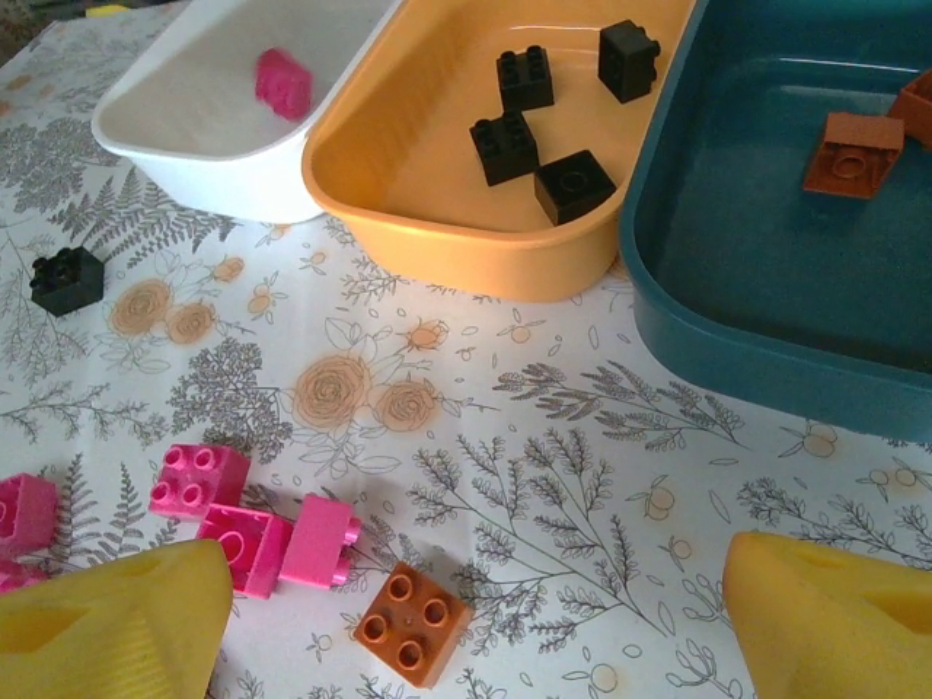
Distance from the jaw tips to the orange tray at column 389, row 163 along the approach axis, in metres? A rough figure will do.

approximately 0.28 m

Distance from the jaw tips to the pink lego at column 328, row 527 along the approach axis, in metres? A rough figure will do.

approximately 0.10 m

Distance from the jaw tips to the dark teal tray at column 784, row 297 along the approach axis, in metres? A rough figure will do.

approximately 0.17 m

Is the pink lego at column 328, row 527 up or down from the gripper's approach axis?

down

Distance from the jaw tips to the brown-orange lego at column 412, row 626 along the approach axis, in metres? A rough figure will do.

approximately 0.07 m

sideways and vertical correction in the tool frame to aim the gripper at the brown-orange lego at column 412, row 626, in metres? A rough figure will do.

0.02 m to the left; 0.11 m down

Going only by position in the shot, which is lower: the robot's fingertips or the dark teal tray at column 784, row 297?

the robot's fingertips

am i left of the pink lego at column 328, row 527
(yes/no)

no

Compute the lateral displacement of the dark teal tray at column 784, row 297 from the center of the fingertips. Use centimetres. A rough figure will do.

14 cm to the right

